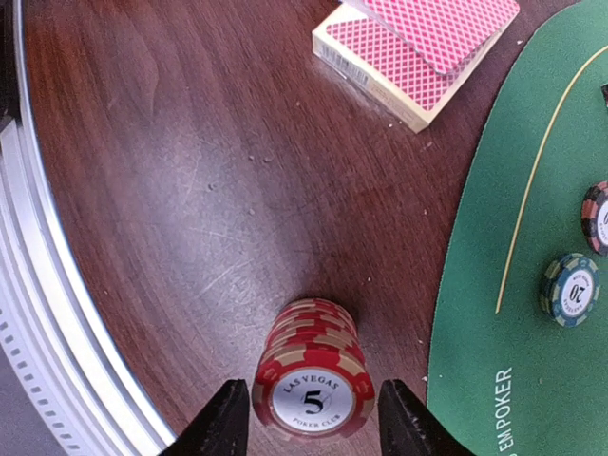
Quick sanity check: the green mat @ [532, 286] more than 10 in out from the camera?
No
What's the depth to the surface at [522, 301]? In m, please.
It's roughly 0.144 m from the lens.
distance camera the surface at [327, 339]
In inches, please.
Maybe 4.0 in.
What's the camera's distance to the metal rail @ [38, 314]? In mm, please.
159 mm.
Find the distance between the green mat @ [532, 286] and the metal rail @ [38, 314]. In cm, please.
About 30.6 cm, straight-line.
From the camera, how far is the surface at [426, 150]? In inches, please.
Approximately 5.7 in.
